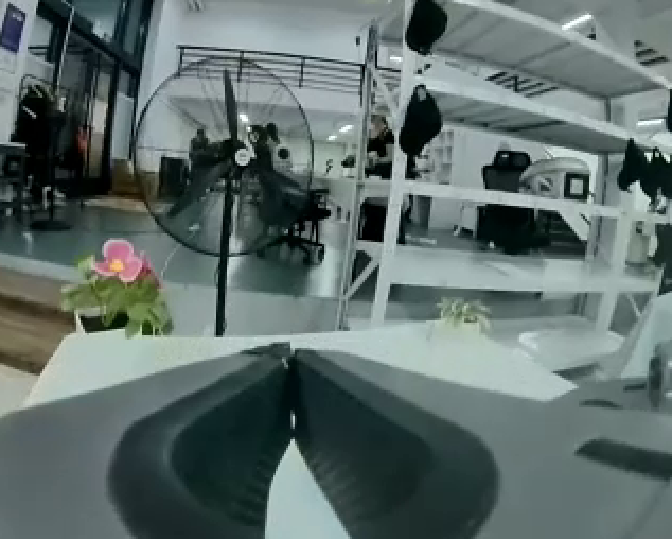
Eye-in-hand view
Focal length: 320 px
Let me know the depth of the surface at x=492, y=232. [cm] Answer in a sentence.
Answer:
The surface at x=492, y=232 lies at roughly 258.3 centimeters from the camera.
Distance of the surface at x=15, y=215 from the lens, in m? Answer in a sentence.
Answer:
The z-distance from the camera to the surface at x=15, y=215 is 2.248 meters.
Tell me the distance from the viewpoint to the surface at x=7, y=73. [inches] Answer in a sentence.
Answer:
The surface at x=7, y=73 appears at a camera distance of 66.0 inches.
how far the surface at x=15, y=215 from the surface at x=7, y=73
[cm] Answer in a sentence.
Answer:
A straight line from the surface at x=15, y=215 to the surface at x=7, y=73 would be 143.9 centimeters long.
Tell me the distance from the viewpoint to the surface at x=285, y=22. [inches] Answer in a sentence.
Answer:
The surface at x=285, y=22 is at a depth of 224.7 inches.
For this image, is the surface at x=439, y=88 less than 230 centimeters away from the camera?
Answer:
Yes
